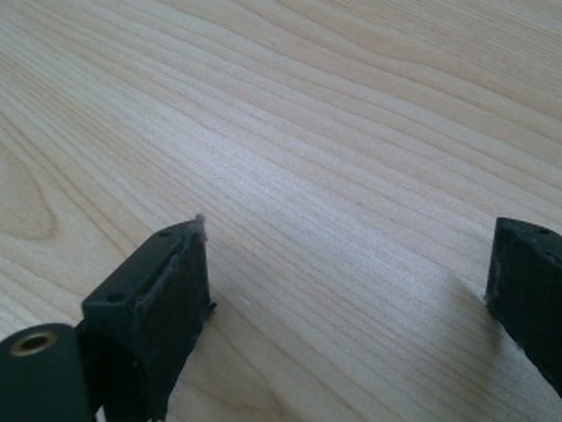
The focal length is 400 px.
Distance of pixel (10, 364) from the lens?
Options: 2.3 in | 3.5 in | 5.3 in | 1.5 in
2.3 in

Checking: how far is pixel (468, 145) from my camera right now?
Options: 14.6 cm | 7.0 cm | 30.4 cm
14.6 cm

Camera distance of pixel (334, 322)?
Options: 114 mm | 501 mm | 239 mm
114 mm

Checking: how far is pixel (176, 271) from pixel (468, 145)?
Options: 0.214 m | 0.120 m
0.120 m

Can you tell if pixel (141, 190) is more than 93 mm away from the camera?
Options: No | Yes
Yes

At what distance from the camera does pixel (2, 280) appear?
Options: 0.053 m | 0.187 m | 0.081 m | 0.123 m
0.123 m

